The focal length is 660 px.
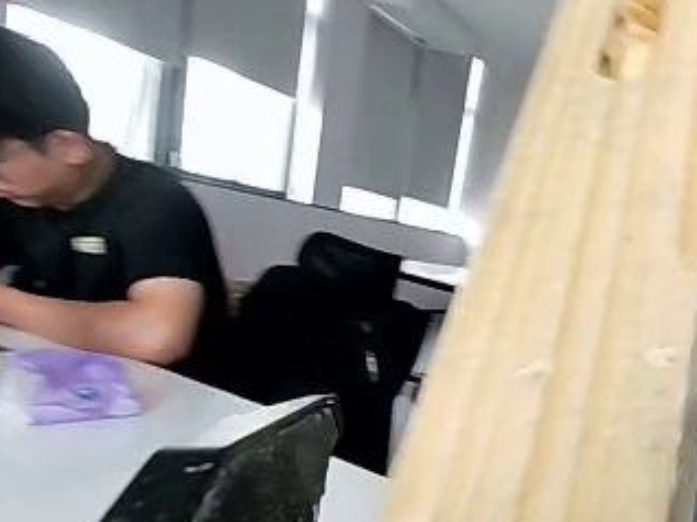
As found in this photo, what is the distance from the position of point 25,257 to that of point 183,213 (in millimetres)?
275

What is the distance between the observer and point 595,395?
0.10m

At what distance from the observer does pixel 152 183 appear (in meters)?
1.21

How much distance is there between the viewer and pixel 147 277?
1.11 metres

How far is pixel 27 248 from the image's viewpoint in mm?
1252

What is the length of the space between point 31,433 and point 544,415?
2.574 feet

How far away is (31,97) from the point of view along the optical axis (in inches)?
43.89

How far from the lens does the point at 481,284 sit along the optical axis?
12.5cm

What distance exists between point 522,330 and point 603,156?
40mm

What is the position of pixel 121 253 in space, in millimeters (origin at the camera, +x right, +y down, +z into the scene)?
(-339, -3, 1155)

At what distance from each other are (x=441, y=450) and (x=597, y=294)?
39mm

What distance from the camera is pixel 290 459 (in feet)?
0.27

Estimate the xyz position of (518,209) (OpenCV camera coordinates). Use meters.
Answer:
(0.033, -0.011, 0.130)

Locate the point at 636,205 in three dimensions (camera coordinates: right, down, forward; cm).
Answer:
(5.3, -1.1, 11.9)

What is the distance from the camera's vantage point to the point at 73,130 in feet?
3.78

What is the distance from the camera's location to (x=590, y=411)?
0.310ft

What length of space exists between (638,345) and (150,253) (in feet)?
3.56
